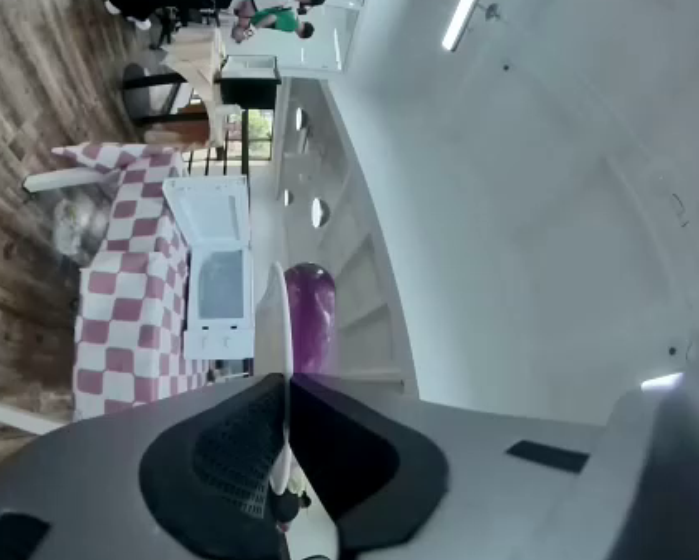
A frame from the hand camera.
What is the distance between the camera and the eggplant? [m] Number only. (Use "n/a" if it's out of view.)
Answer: 0.14
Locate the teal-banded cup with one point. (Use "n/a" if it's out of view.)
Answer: n/a
